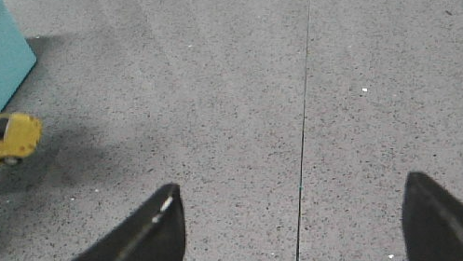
In this image, how far are the gripper's fingertips from the yellow beetle? Answer in m. Tell me briefly.
=> About 0.392m from the yellow beetle.
